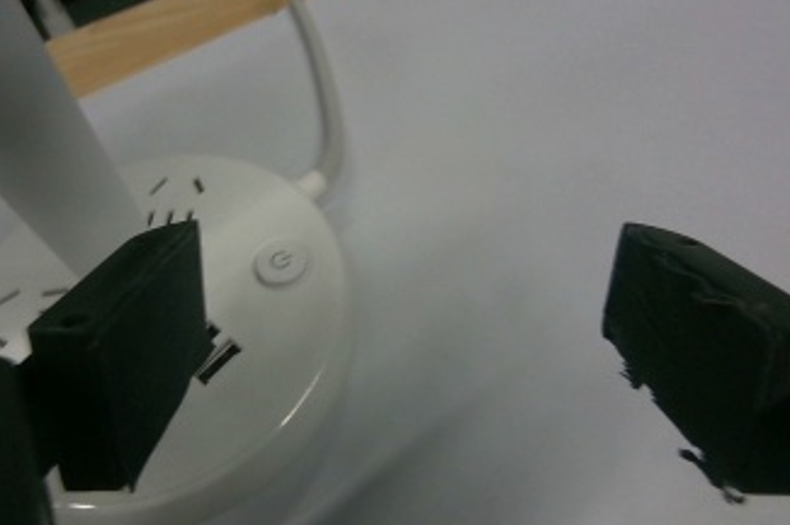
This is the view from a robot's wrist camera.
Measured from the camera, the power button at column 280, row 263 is 155 mm away.
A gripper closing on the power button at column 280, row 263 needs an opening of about 15 mm.
